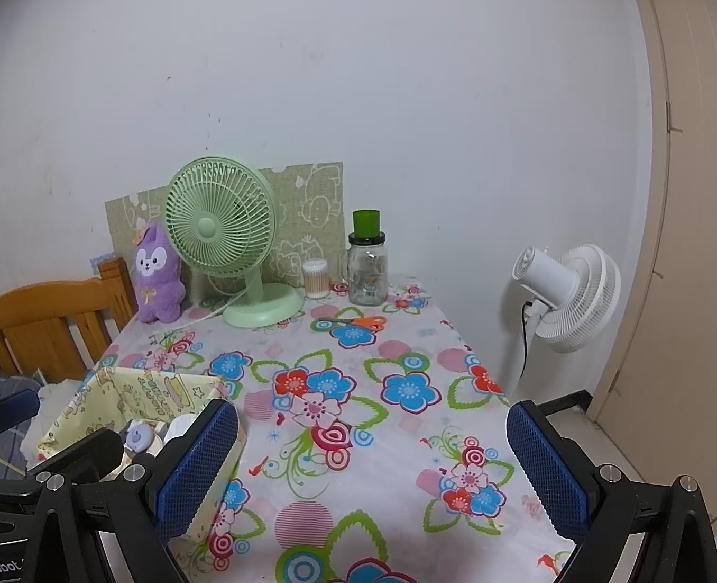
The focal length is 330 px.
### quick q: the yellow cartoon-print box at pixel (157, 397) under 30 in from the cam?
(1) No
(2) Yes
2

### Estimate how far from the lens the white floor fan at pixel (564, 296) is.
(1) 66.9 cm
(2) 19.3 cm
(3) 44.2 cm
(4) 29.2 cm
1

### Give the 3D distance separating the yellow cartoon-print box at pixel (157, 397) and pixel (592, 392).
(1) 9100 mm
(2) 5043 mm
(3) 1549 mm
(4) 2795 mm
3

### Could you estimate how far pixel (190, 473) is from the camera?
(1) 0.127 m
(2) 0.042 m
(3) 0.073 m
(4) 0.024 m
3

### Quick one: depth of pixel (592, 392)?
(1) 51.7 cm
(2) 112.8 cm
2

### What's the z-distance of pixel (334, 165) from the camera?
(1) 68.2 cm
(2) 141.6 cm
1

